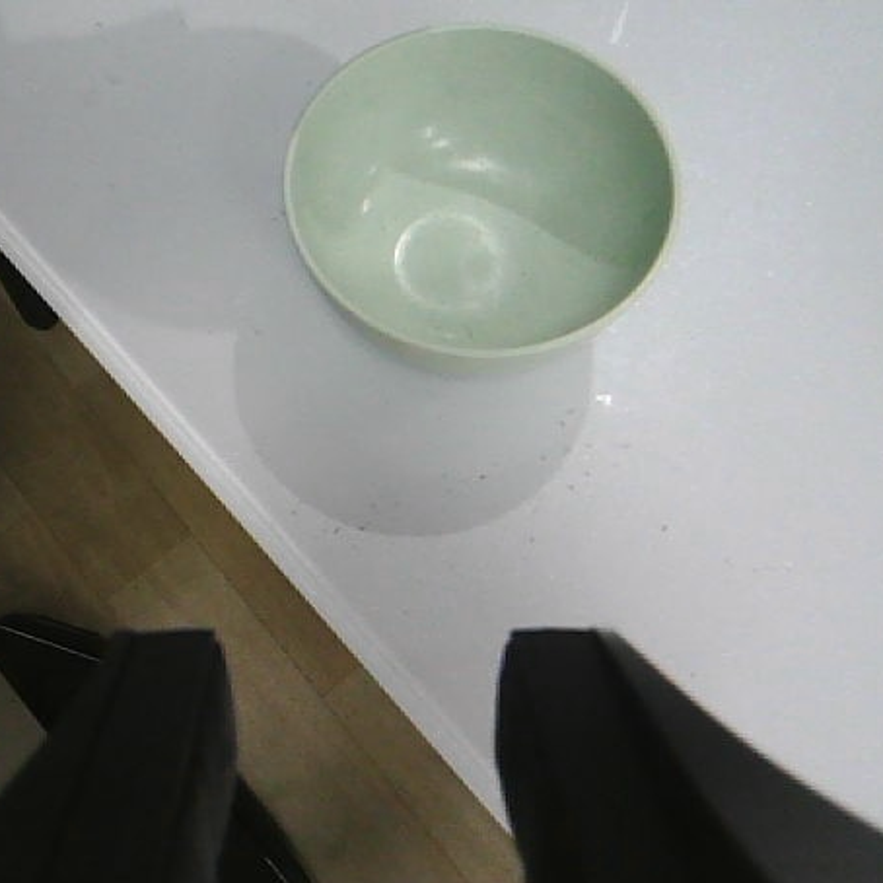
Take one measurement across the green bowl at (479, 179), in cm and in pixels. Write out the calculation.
Physical span ≈ 12.8 cm
Edges: (286, 192), (671, 192)
Span in pixels = 671 - 286 = 385 px
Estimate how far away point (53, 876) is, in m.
0.074
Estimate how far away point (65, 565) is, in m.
1.193
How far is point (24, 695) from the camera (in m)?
0.977
